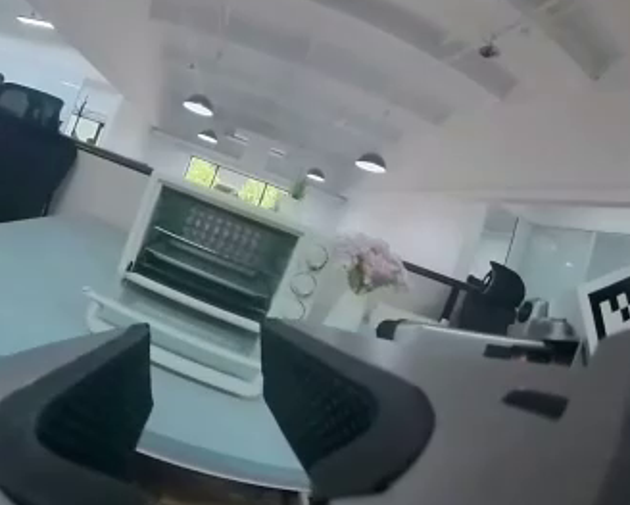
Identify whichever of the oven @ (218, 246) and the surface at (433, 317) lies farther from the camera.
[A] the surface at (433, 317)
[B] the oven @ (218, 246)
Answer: [A]
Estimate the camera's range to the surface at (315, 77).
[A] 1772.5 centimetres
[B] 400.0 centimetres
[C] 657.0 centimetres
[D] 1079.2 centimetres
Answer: [B]
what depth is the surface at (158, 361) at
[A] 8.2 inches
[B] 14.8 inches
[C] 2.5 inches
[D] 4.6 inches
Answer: [B]
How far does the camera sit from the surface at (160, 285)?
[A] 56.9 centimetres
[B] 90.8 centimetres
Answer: [A]
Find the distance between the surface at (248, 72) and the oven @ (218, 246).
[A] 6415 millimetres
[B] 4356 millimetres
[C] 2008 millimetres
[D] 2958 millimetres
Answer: [B]
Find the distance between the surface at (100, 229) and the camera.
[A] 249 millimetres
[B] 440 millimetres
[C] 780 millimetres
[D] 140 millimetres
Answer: [C]
